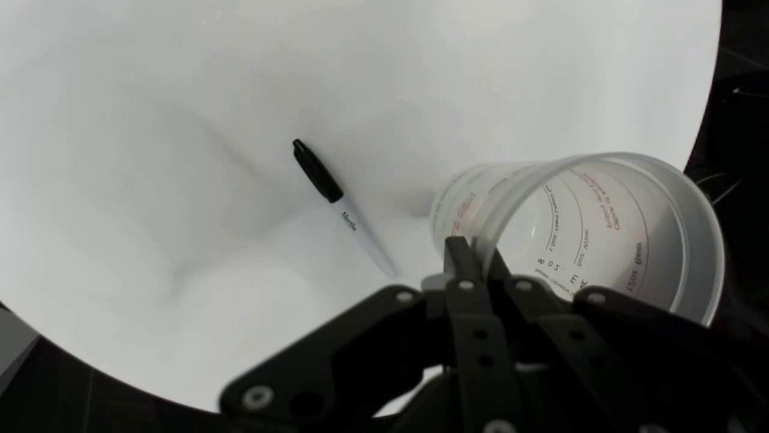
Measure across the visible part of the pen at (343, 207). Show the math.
True span: about 14.2 cm
Edges: (293, 141), (395, 276)
Apparent span = sqrt((395 - 293)^2 + (276 - 141)^2) = 169 px
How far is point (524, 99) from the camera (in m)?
0.339
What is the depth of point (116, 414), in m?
1.251
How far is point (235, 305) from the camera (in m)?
0.375
